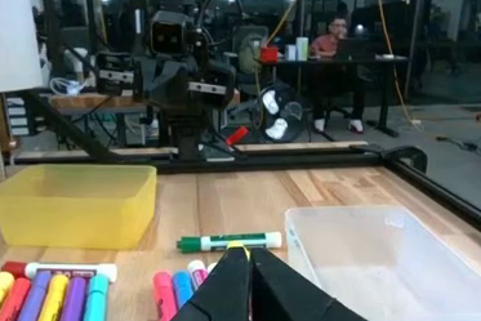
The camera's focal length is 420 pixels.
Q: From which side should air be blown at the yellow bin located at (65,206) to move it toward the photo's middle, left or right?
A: left
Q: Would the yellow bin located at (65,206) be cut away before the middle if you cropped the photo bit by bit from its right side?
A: no
